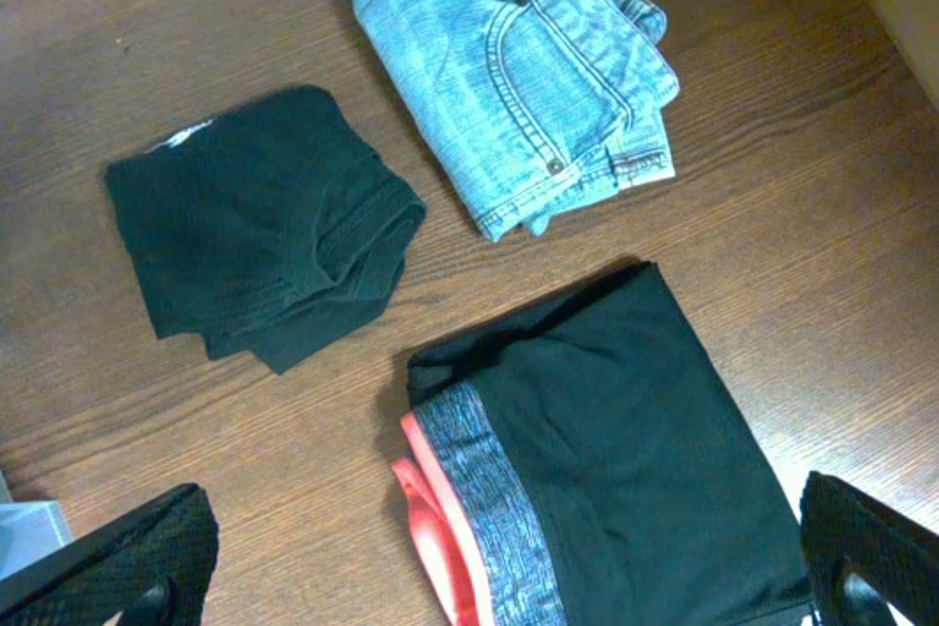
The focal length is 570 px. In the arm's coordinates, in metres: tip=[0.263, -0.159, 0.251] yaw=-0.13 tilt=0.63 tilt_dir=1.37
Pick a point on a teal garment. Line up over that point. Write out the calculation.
Teal garment: pixel (268, 212)
Where the gripper would land: (464, 450)
Offset right in the image: about -0.117 m
Offset up in the image: about 0.135 m
Image right, in the arm's axes = (cos(yaw), sin(yaw)) = (cos(-0.13), sin(-0.13)) = (0.992, -0.130)
Image up, in the arm's axes = (-sin(yaw), cos(yaw)) = (0.130, 0.992)
Move = offset right * image right + offset up * image up = -0.117 * (0.992, -0.130) + 0.135 * (0.130, 0.992) = (-0.099, 0.149) m
New position = tip + move = (0.263, -0.159) + (-0.099, 0.149) = (0.164, -0.010) m
Distance to move = sqrt((-0.099)^2 + 0.149^2) = 0.179 m
Lined up already (within 0.02 m)? 0.179 >= 0.02, so no
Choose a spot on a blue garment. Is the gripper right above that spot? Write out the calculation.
Blue garment: pixel (534, 78)
Where the gripper would land: (464, 450)
Offset right in the image: about 0.041 m
Offset up in the image: about 0.221 m
Image right, in the arm's axes = (cos(yaw), sin(yaw)) = (cos(-0.13), sin(-0.13)) = (0.992, -0.130)
Image up, in the arm's axes = (-sin(yaw), cos(yaw)) = (0.130, 0.992)
Move = offset right * image right + offset up * image up = 0.041 * (0.992, -0.130) + 0.221 * (0.130, 0.992) = (0.069, 0.214) m
New position = tip + move = (0.263, -0.159) + (0.069, 0.214) = (0.332, 0.055) m
Distance to move = sqrt(0.069^2 + 0.214^2) = 0.225 m
Lined up (within 0.02 m)? 0.225 >= 0.02, so no
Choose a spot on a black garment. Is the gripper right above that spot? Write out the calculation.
Black garment: pixel (617, 422)
Where the gripper would land: (464, 450)
Offset right in the image: about 0.090 m
Offset up in the image: about 0.015 m
Image right, in the arm's axes = (cos(yaw), sin(yaw)) = (cos(-0.13), sin(-0.13)) = (0.992, -0.130)
Image up, in the arm's axes = (-sin(yaw), cos(yaw)) = (0.130, 0.992)
Move = offset right * image right + offset up * image up = 0.090 * (0.992, -0.130) + 0.015 * (0.130, 0.992) = (0.091, 0.003) m
New position = tip + move = (0.263, -0.159) + (0.091, 0.003) = (0.354, -0.156) m
Distance to move = sqrt(0.091^2 + 0.003^2) = 0.091 m
Lined up (within 0.02 m)? 0.091 >= 0.02, so no
